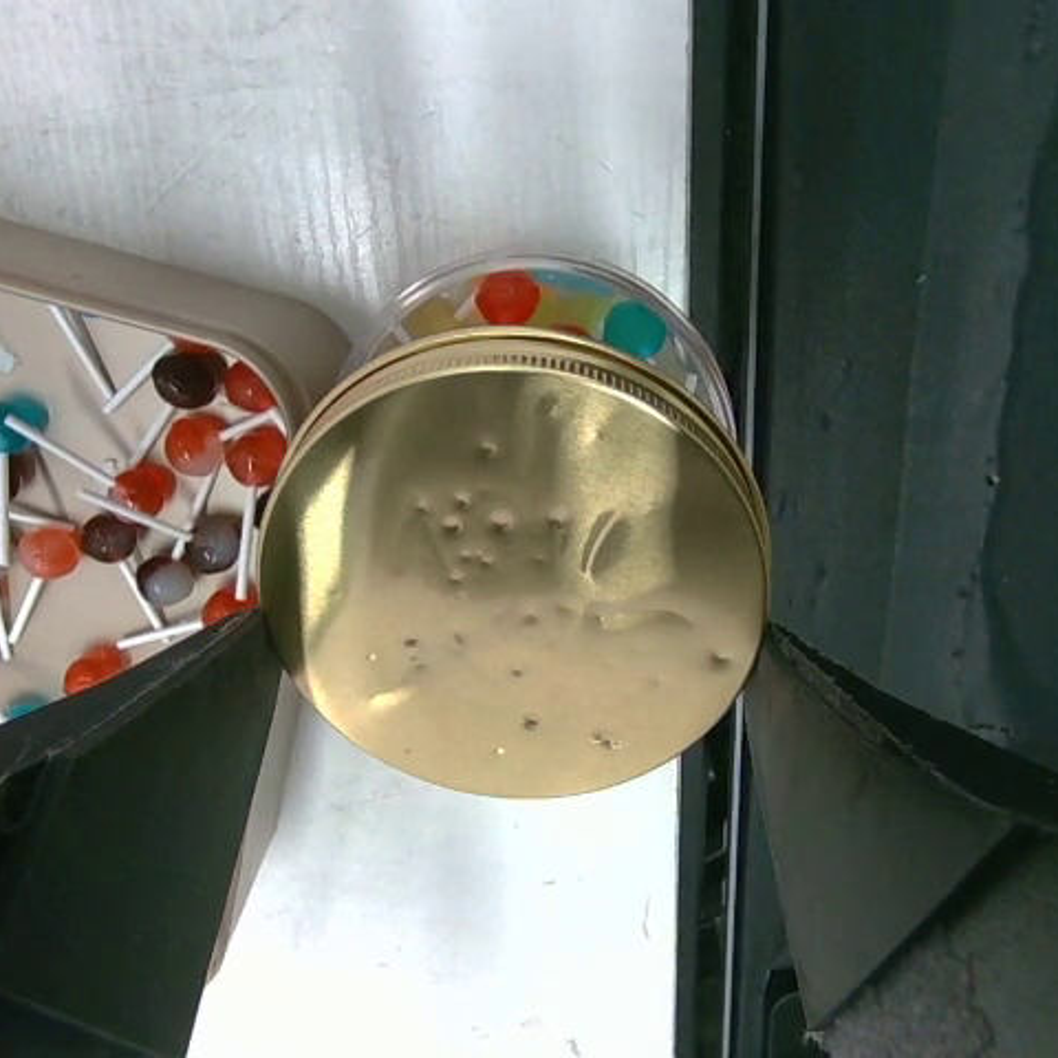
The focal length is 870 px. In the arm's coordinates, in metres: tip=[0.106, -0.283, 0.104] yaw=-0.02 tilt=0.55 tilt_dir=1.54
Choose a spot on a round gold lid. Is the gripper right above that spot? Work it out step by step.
Round gold lid: at (514, 545)
Where the gripper would land: (508, 638)
Error right in the image ≈ 0.002 m
Error up in the image ≈ 0.020 m
Image right, in the arm's axes = (cos(yaw), sin(yaw)) = (cos(-0.02), sin(-0.02)) = (1.000, -0.020)
Image up, in the arm's axes = (-sin(yaw), cos(yaw)) = (0.020, 1.000)
Move = error right * image right + error up * image up = 0.002 * (1.000, -0.020) + 0.020 * (0.020, 1.000) = (0.002, 0.020) m
Goal = tip + move = (0.106, -0.283) + (0.002, 0.020) = (0.108, -0.263) m
Length of the move = sqrt(0.002^2 + 0.020^2) = 0.02010 m
Lined up (within 0.02 m)? 0.02010 >= 0.02, so no
